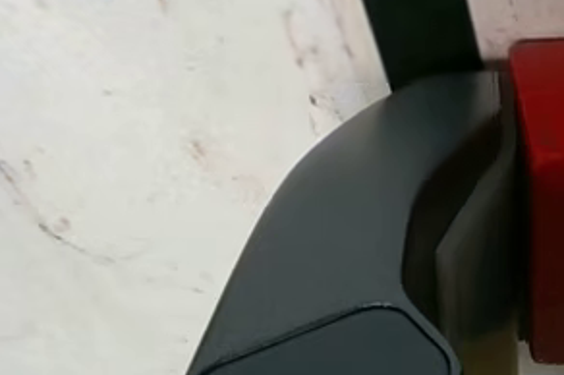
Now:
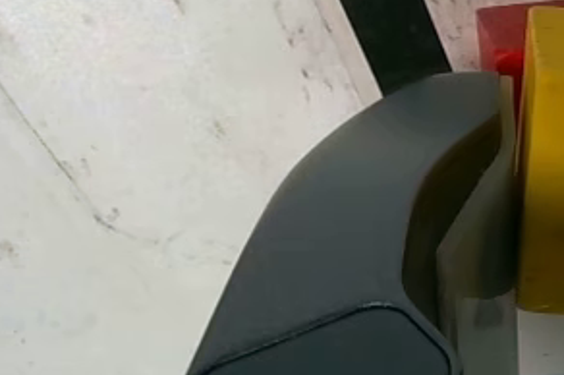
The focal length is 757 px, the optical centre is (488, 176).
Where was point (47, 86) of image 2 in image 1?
out of view
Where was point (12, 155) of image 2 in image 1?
out of view
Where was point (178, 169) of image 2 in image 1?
[145, 186]
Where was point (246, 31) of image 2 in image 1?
[244, 43]
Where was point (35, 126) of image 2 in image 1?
out of view
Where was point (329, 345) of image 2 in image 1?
on the gripper
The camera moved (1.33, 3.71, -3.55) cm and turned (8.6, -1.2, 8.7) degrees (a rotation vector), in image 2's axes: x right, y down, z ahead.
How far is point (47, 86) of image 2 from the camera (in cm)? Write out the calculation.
Match in image 1: out of view, so can't triangulate
Depth ≈ 17.5 cm
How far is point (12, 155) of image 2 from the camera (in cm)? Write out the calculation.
Match in image 1: out of view, so can't triangulate
Depth ≈ 18.0 cm
